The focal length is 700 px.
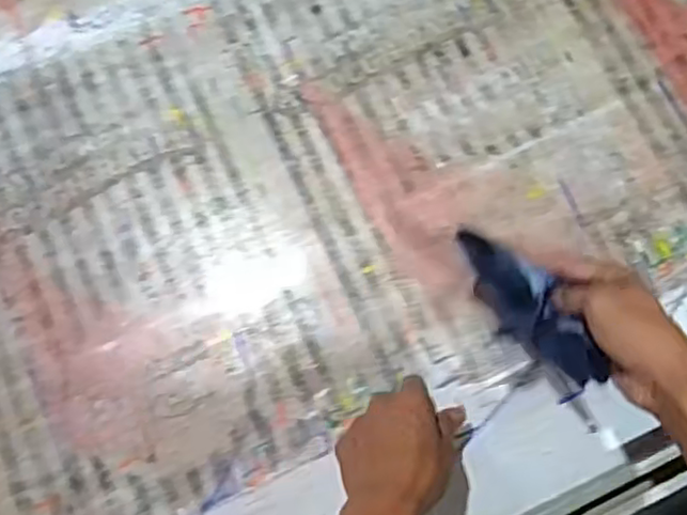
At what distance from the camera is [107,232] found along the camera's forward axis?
0.696 meters

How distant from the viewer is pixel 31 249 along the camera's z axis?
693mm

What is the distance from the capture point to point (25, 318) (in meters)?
0.678

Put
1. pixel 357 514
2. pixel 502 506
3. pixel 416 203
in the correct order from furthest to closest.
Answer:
1. pixel 416 203
2. pixel 502 506
3. pixel 357 514

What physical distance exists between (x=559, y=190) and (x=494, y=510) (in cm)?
30.9

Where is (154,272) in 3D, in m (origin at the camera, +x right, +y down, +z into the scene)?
(-0.182, 0.015, 0.684)

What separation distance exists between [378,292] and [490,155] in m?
0.180

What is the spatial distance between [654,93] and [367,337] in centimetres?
38.6

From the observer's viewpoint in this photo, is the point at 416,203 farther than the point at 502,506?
Yes

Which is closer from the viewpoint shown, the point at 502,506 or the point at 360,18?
the point at 502,506

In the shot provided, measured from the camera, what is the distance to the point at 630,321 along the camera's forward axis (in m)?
0.471

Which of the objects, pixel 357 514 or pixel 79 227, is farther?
pixel 79 227

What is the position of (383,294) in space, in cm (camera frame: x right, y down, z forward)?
(3.8, 3.6, 67.6)

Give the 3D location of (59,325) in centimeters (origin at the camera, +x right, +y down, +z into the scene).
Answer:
(-26.8, 6.4, 67.7)

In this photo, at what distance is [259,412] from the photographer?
2.130 feet

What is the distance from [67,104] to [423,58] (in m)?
0.366

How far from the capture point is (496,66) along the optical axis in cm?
72.1

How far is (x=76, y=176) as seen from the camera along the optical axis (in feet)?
2.320

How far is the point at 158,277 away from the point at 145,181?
0.099 metres

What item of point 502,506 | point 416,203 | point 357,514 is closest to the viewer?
point 357,514

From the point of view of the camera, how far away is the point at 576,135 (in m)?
0.695

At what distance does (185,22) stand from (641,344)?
21.76 inches

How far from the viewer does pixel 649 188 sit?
2.264 ft
